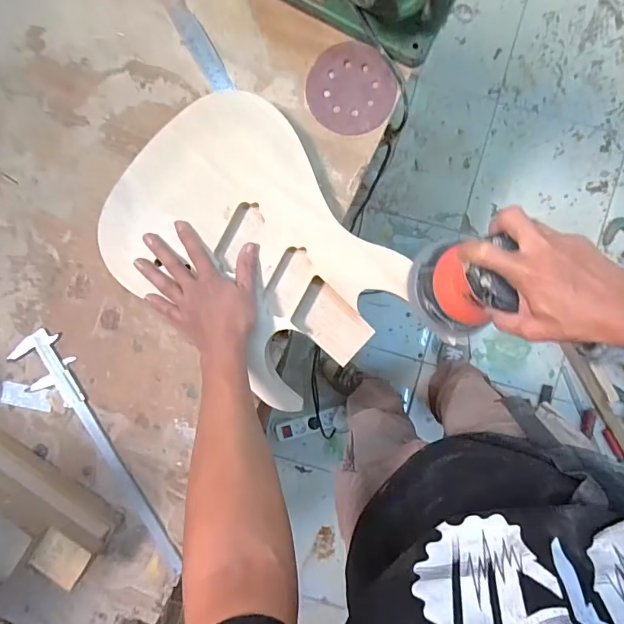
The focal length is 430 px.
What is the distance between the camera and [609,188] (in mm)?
1229

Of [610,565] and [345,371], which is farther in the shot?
[345,371]

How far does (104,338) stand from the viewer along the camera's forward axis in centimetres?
60.1

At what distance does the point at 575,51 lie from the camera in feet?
3.954

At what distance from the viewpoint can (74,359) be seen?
60.1cm

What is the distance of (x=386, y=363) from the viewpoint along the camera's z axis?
1.295 metres

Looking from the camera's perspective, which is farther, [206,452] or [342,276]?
[342,276]

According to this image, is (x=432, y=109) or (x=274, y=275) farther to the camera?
(x=432, y=109)

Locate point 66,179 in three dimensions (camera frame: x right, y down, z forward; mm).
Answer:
(-339, -184, 591)

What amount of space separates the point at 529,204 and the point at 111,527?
1274 mm

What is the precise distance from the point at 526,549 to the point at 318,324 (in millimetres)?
352

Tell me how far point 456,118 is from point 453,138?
0.206ft

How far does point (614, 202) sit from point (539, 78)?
41.6 centimetres

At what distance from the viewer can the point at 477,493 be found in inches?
15.36

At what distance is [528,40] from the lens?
1217 mm

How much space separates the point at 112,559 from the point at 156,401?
9.05 inches

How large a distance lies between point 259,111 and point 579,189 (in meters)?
1.097

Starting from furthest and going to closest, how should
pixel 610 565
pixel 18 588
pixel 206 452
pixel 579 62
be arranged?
pixel 579 62
pixel 18 588
pixel 206 452
pixel 610 565

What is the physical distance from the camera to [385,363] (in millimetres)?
1295

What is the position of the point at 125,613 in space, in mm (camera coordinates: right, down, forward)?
(-261, 422, 600)

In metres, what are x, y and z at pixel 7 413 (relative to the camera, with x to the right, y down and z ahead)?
(-0.432, 0.144, 0.607)

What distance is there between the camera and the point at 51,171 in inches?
23.34

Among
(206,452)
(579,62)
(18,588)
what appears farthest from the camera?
(579,62)
